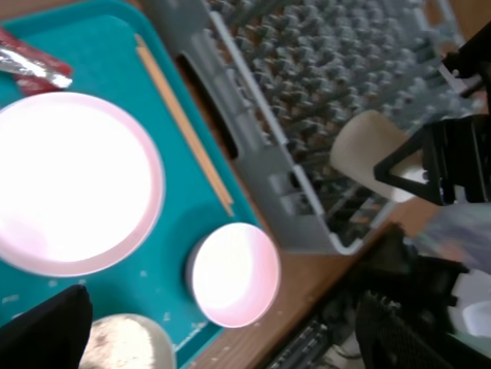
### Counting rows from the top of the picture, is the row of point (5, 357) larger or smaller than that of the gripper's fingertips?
Larger.

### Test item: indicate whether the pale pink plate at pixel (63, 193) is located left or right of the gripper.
Left.

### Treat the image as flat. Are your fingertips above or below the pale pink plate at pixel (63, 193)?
Below.

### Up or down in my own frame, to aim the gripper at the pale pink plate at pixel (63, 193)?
Down.

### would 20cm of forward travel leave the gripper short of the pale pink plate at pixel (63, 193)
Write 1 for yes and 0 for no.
1

